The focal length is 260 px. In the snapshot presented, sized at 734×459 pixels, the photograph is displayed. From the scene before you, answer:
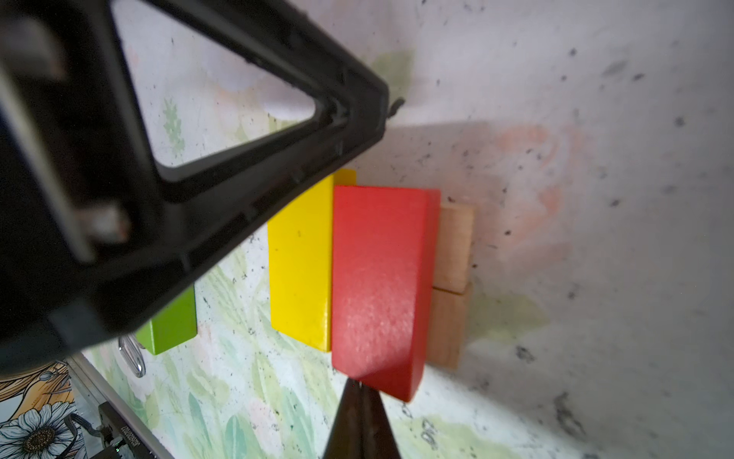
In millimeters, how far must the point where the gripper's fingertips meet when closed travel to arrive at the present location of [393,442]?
32

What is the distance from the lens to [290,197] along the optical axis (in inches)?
2.49

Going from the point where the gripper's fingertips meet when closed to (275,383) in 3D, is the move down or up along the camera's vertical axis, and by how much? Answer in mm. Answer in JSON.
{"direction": "down", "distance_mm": 31}

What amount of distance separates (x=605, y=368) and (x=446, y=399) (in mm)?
53

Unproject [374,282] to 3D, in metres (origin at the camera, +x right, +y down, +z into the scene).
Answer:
(0.004, 0.011, 0.076)

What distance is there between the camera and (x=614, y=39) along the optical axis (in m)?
0.064

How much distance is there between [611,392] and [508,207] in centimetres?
5.8

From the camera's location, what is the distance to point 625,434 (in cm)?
7.5

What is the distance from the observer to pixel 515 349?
87 mm

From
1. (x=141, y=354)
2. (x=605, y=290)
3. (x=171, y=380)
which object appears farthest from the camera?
(x=141, y=354)

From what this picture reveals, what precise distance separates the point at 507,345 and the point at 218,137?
0.171 meters

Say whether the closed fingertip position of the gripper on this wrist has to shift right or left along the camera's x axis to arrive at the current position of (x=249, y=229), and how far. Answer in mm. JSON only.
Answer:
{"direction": "left", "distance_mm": 24}

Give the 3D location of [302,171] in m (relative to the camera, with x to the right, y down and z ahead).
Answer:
(-0.015, -0.017, 0.065)

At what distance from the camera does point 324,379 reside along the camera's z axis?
13.7 cm

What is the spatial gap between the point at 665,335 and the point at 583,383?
2.4cm

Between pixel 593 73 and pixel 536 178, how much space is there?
2.6cm

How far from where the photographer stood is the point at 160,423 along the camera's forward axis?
282 millimetres

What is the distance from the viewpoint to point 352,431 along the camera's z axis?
0.220ft

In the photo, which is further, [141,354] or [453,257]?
[141,354]

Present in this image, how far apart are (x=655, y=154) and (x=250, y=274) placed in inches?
6.71

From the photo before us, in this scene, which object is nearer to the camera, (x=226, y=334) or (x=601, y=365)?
(x=601, y=365)

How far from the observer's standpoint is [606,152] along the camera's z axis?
0.068 meters

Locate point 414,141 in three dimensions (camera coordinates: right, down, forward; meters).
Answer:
(0.020, -0.034, 0.093)

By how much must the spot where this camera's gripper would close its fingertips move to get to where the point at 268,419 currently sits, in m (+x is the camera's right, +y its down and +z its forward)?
(-0.060, 0.058, 0.076)

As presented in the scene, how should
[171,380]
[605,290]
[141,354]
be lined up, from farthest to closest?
[141,354], [171,380], [605,290]

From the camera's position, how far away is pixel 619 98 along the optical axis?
65 millimetres

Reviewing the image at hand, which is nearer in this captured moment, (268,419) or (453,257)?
(453,257)
